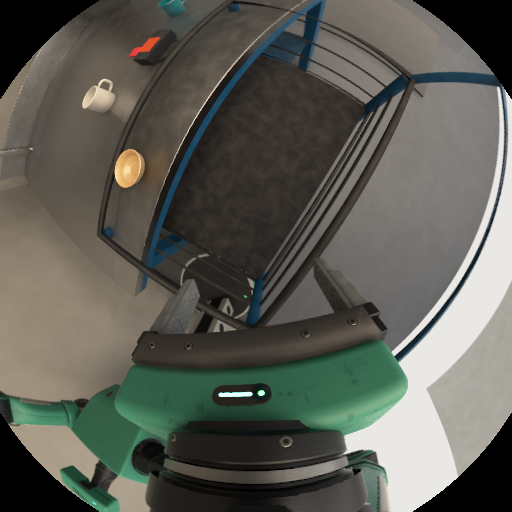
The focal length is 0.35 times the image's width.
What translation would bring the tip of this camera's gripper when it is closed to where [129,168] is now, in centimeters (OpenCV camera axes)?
(-36.6, -27.6, 22.9)

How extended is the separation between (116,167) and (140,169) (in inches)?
4.05

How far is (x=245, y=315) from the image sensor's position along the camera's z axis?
5.482ft

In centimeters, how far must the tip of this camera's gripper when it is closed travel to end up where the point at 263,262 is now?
57.9

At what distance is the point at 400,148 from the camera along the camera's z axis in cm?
96.8

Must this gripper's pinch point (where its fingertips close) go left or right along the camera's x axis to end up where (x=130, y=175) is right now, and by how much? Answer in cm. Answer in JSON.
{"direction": "left", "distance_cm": 36.2}

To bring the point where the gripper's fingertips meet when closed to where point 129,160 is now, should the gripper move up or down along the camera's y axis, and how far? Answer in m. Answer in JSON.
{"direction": "up", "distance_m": 0.296}

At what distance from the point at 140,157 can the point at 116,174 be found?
3.98 inches

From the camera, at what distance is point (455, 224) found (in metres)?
1.064

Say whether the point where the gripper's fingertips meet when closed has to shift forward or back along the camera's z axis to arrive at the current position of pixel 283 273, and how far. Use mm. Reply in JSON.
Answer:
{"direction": "forward", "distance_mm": 383}

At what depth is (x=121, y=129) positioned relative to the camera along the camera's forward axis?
35.5 cm

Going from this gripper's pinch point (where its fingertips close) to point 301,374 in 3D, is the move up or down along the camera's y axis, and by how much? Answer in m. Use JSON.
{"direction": "down", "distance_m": 0.017}

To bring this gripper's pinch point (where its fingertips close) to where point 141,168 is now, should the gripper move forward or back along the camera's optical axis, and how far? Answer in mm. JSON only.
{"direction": "forward", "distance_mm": 200}

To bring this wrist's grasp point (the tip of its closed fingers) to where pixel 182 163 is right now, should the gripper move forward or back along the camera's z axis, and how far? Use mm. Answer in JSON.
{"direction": "forward", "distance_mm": 273}

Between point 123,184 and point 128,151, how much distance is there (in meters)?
0.094

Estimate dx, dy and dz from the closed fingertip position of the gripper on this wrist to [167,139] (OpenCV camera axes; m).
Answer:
(-0.231, -0.328, 0.204)

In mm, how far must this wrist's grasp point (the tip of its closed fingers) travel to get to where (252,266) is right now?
590

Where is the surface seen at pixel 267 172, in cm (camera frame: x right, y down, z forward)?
(4.2, -30.6, 61.5)

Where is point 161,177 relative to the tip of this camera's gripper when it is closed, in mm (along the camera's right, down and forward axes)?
(-250, -231, 243)

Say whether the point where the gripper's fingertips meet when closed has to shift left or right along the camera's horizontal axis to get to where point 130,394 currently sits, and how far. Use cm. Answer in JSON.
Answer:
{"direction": "left", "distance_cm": 4.6}
